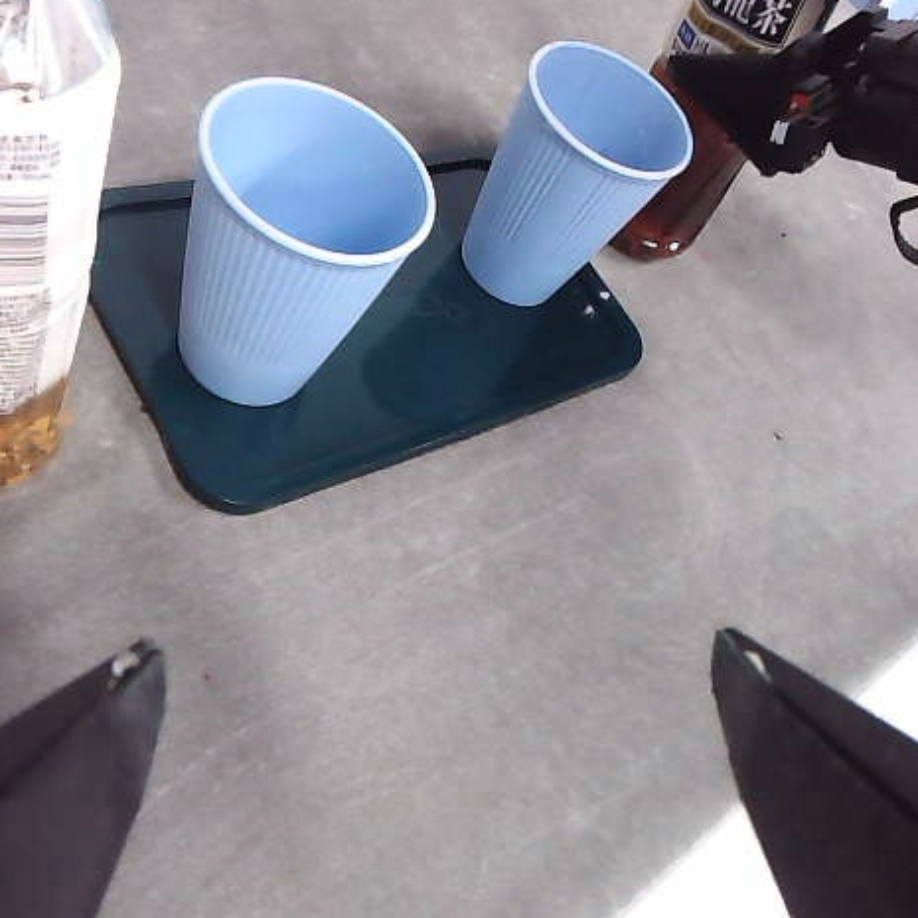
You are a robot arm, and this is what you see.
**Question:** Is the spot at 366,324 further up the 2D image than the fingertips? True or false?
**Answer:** True

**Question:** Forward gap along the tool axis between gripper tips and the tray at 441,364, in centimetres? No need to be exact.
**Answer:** 31 centimetres

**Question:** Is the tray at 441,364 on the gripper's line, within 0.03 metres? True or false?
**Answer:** False

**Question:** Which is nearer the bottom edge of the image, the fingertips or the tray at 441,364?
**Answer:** The fingertips

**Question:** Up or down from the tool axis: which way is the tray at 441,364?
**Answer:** Down

